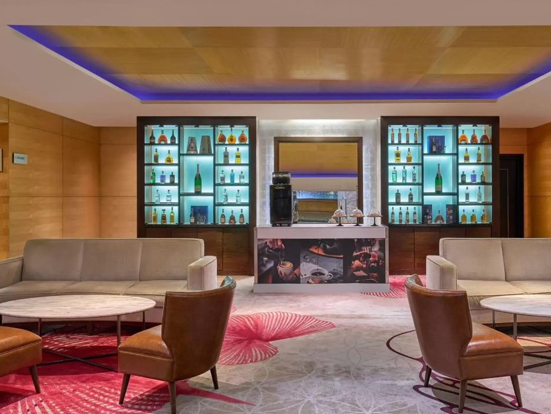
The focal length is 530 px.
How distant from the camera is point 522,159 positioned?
11.6 m

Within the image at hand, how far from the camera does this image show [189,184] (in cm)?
1008

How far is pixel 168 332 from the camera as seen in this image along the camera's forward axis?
376 centimetres

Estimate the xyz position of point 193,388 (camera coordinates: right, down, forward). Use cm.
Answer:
(-63, 141, 417)

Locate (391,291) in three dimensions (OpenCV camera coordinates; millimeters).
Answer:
(1770, 1276, 7925)

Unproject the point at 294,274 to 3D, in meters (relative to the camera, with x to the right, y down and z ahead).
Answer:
(0.30, 1.02, 8.04)

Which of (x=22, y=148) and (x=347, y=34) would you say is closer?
(x=347, y=34)

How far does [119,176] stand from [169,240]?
232 inches

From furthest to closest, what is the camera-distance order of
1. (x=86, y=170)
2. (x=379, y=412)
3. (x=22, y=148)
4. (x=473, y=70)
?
(x=86, y=170) > (x=22, y=148) > (x=473, y=70) > (x=379, y=412)

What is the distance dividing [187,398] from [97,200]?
29.1 ft

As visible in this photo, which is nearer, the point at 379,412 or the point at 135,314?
the point at 379,412

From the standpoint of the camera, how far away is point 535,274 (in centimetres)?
608

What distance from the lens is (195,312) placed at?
377 centimetres

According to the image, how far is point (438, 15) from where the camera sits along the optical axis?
14.7 ft

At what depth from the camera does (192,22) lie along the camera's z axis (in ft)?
15.8

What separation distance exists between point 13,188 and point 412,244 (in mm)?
6753

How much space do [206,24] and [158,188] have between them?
564 centimetres

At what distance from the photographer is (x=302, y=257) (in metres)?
8.01

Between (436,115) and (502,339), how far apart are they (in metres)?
6.47

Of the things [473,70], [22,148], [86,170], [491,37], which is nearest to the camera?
[491,37]

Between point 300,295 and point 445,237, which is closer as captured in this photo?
point 300,295

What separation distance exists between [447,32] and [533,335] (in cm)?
336

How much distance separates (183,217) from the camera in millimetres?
10110
